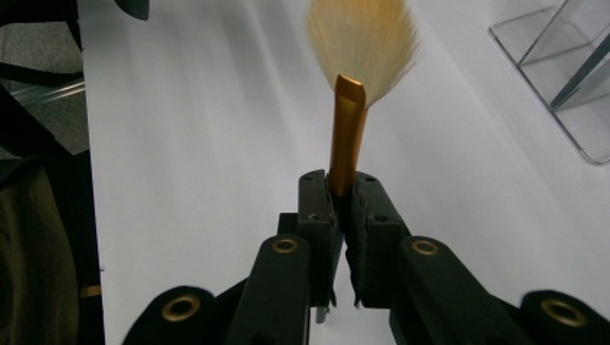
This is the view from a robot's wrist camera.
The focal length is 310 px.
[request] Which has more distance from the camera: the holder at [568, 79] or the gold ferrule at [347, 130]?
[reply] The holder
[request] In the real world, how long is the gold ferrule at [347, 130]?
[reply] 1.4 in
